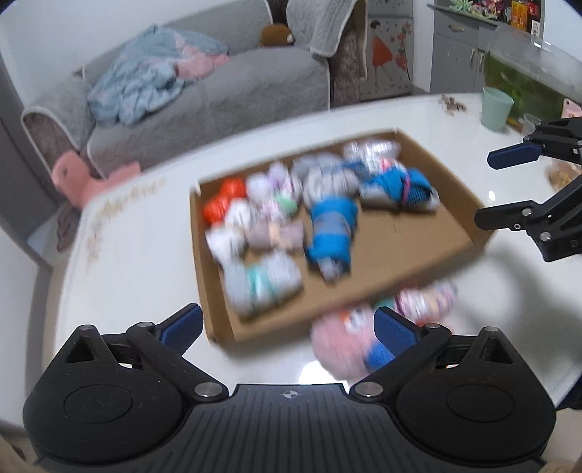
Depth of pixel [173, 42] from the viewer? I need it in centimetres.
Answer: 93 cm
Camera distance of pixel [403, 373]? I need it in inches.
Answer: 3 in
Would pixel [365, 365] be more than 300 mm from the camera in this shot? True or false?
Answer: false
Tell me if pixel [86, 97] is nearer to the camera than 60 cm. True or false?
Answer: false
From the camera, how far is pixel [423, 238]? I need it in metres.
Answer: 0.29 m
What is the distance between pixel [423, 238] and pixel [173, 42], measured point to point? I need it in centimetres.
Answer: 139 cm
